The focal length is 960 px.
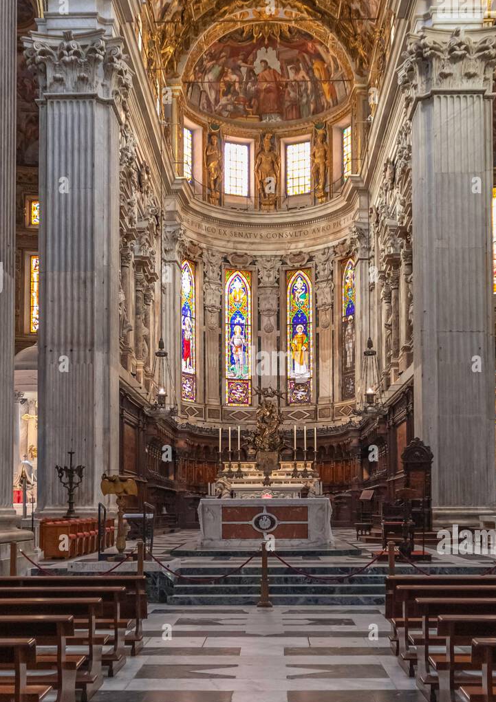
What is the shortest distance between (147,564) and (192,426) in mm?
22254

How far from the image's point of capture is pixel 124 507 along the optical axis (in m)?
21.1

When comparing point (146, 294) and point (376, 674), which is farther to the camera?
point (146, 294)

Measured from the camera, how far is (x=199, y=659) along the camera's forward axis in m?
9.07

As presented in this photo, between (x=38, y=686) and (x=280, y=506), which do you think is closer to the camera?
(x=38, y=686)

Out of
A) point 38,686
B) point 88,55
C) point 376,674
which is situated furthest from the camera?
point 88,55

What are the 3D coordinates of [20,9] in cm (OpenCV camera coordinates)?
(-650, -974, 2805)

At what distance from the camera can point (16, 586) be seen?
8570mm

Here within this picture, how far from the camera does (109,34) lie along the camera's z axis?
22.9 metres

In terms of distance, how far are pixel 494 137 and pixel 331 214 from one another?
825 centimetres

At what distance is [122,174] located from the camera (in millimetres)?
25730

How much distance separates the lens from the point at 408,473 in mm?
20089

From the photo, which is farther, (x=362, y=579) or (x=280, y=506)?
(x=280, y=506)

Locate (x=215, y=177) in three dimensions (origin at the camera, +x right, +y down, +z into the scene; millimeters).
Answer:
(-1385, -7449, 41699)

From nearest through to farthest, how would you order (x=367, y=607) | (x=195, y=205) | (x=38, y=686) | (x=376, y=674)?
(x=38, y=686)
(x=376, y=674)
(x=367, y=607)
(x=195, y=205)

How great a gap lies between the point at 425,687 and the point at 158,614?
5941mm

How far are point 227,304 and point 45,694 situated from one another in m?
36.2

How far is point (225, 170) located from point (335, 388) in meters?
10.9

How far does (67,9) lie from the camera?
22857 mm

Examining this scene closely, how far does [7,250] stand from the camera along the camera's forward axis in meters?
13.4

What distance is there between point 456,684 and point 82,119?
18502 mm

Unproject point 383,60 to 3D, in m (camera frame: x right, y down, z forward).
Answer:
(4.31, -9.20, 30.79)

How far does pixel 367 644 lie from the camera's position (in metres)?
9.87
